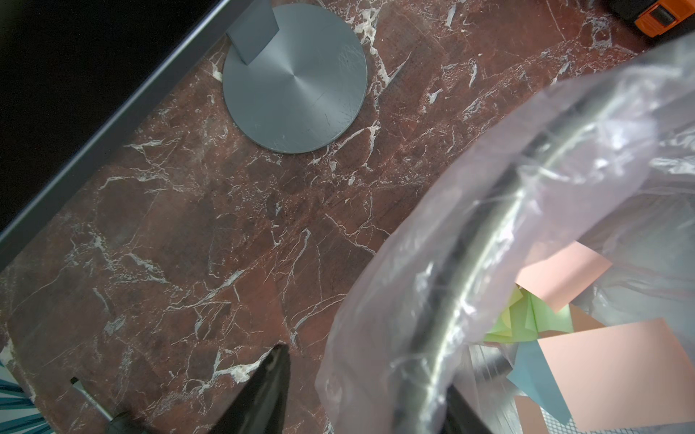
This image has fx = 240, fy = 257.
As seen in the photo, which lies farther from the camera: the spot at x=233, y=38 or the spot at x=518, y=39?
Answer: For the spot at x=233, y=38 versus the spot at x=518, y=39, the deeper object is the spot at x=518, y=39.
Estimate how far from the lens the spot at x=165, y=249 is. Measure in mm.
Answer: The spot at x=165, y=249 appears at a camera distance of 332 mm.
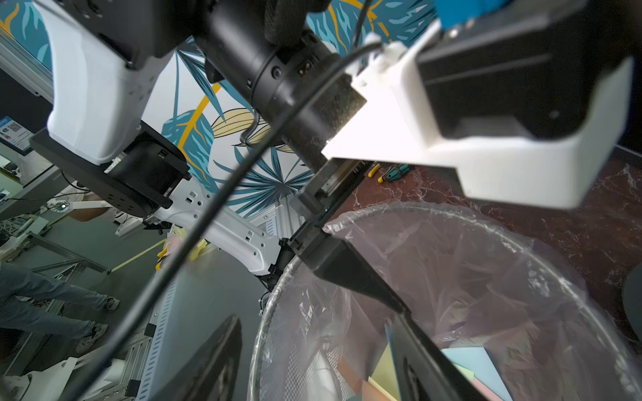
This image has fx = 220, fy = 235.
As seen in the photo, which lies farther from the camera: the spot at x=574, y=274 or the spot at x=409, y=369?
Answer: For the spot at x=574, y=274 versus the spot at x=409, y=369, the deeper object is the spot at x=574, y=274.
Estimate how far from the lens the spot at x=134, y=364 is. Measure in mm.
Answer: The spot at x=134, y=364 appears at a camera distance of 601 mm.
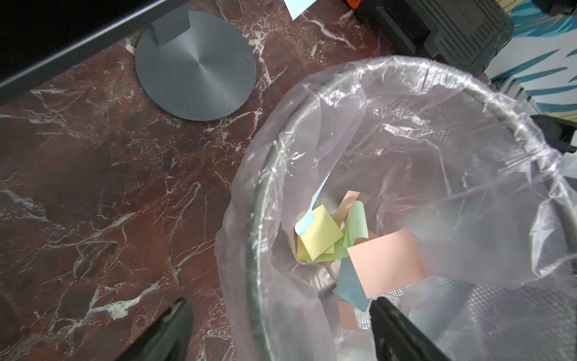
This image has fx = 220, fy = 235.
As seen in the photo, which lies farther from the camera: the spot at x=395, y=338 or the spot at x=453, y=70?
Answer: For the spot at x=395, y=338 versus the spot at x=453, y=70, the deeper object is the spot at x=453, y=70.
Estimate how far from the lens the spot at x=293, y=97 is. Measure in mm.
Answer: The spot at x=293, y=97 appears at a camera distance of 129 mm.
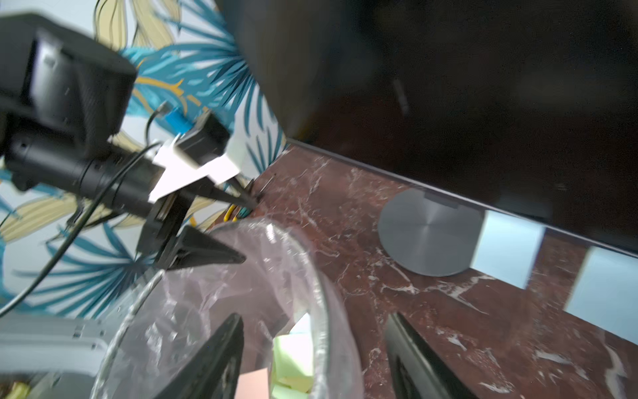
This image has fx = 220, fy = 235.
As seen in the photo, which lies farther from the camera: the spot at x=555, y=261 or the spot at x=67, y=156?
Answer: For the spot at x=555, y=261 versus the spot at x=67, y=156, the deeper object is the spot at x=555, y=261.
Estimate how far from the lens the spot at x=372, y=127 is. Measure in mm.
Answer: The spot at x=372, y=127 appears at a camera distance of 308 mm.
